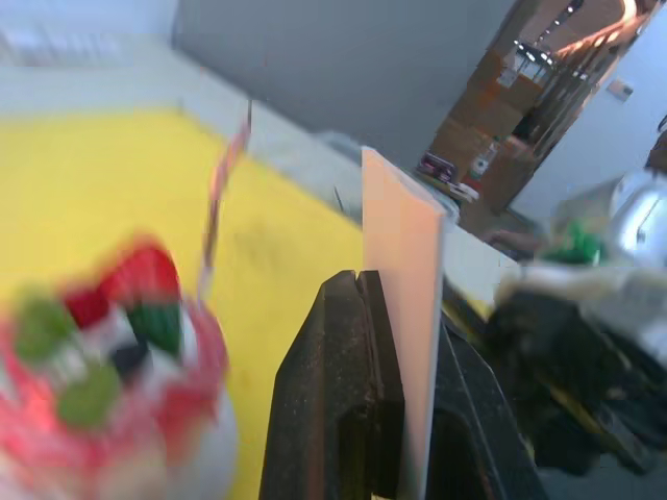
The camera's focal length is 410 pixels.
**Next: pixel [152, 345] or pixel [401, 341], which is closer to the camera?**
pixel [401, 341]

**So is pixel [476, 402] further from the camera than 1 inch, would you say?**
yes

**What depth would a depth sensor at the camera report for pixel [145, 349]? A rough figure will do.**
6 inches

**Under 2 inches from the camera, pixel [81, 377]?**
no

**Give the 3D distance separating pixel [476, 402] and pixel [81, 377]. A rough figure will do.**
5 inches

**How far do you reckon pixel [401, 341] is from pixel [45, 352]? A rough figure will do.**
5 inches

**What depth does the camera see pixel [45, 352] at? A rough figure will do.**
5 inches

**Is it more than 1.6 inches from the camera to pixel [388, 356]?**
yes

